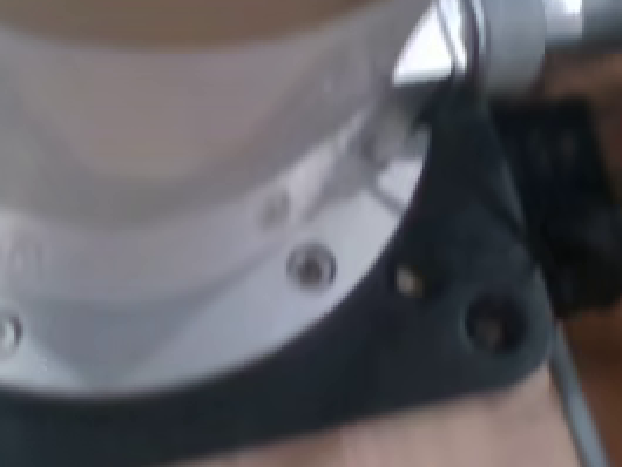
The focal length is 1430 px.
From where the picture was taken, the black plate at <111, 425> is about 9.2 inches away.
Of the spot at <212, 301> and the spot at <529, 447>, the more distant from the viewpoint is the spot at <529, 447>.
Along the camera's viewing axis, the spot at <470, 188> is 10.4 inches out.
The straight-line distance between the black plate at <111, 425> and the spot at <552, 259> is 3.5 inches.
